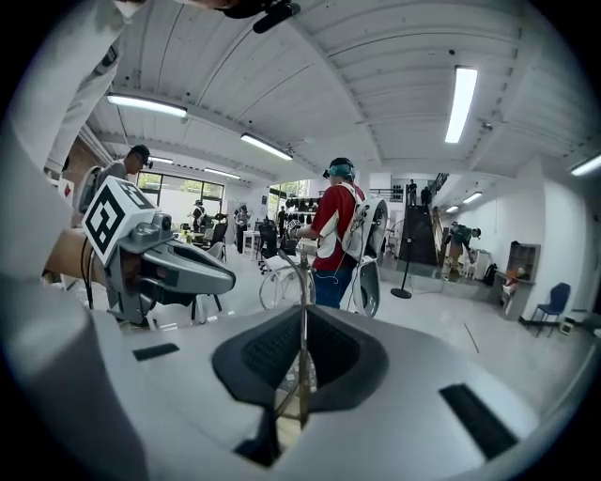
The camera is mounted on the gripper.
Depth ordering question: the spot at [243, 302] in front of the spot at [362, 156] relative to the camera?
Yes
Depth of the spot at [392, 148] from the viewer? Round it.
Approx. 8 ft
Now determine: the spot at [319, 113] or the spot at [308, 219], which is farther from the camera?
The spot at [308, 219]
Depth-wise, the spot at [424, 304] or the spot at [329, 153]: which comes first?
The spot at [424, 304]
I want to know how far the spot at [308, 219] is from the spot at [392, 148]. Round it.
Approx. 8 ft
